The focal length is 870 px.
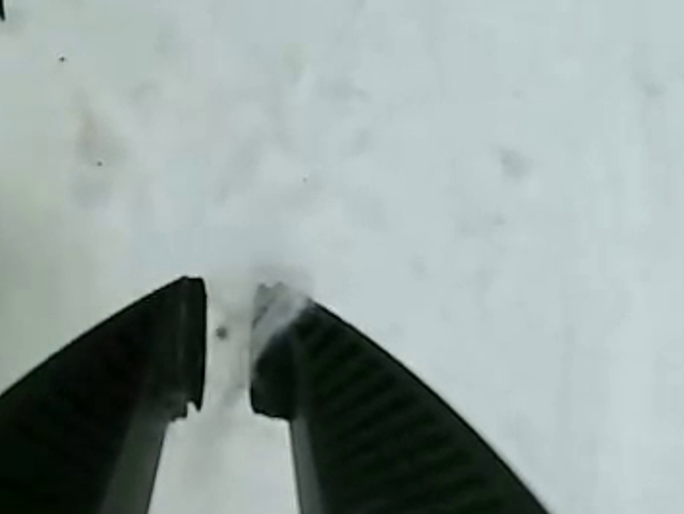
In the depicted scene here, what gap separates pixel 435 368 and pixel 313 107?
0.08 metres

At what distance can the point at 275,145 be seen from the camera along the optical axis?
258 mm

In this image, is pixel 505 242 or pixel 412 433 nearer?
pixel 412 433

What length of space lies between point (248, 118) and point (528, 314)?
0.10m

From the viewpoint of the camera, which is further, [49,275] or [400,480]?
[49,275]

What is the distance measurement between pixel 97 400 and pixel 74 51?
0.18 m

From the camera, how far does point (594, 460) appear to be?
9.64 inches

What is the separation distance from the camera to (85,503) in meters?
0.09

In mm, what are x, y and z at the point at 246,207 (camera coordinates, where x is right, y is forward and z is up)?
(-28, 253, 14)

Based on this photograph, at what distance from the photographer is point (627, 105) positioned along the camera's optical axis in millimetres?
269

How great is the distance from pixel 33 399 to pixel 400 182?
0.547 feet

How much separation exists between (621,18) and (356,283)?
0.12 m

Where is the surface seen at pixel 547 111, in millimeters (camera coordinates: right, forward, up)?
(62, 267, 44)

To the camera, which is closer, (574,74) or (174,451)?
(174,451)

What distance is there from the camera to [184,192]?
0.25 meters

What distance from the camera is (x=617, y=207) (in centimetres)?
26.2

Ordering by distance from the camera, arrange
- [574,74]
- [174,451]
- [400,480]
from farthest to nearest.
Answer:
1. [574,74]
2. [174,451]
3. [400,480]

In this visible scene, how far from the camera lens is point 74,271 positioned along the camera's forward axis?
0.24 meters

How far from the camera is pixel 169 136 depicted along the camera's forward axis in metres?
0.26

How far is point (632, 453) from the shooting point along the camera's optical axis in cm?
24.6

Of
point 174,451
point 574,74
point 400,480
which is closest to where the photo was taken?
point 400,480

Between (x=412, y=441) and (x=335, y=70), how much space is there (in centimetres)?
17.9

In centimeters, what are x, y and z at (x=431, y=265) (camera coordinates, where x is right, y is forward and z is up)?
(2.6, 25.3, -0.2)
